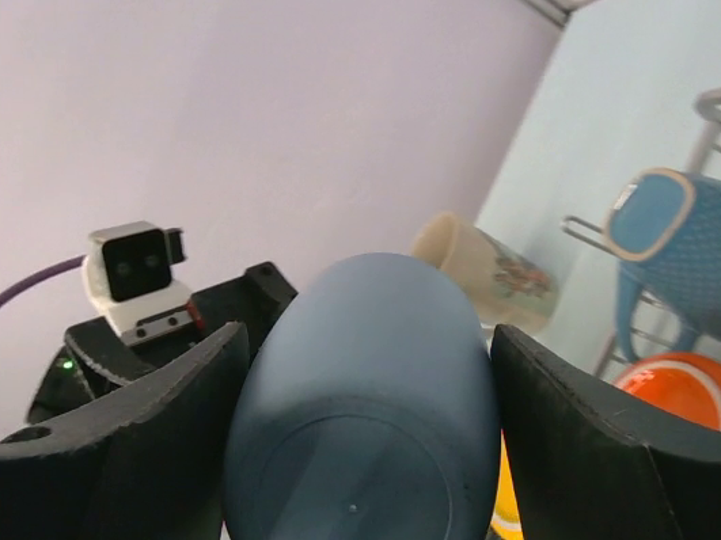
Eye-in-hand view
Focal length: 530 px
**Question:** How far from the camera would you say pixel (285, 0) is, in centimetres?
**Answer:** 72.8 cm, roughly.

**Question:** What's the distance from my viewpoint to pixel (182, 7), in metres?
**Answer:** The camera is 0.697 m from pixel (182, 7).

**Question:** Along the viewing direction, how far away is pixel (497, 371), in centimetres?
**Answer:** 13.7 cm, roughly.

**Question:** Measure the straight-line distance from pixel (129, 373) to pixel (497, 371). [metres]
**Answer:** About 0.199 m.

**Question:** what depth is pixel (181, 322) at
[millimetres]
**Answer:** 325 mm.

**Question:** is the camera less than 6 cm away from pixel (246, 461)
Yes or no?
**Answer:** No.

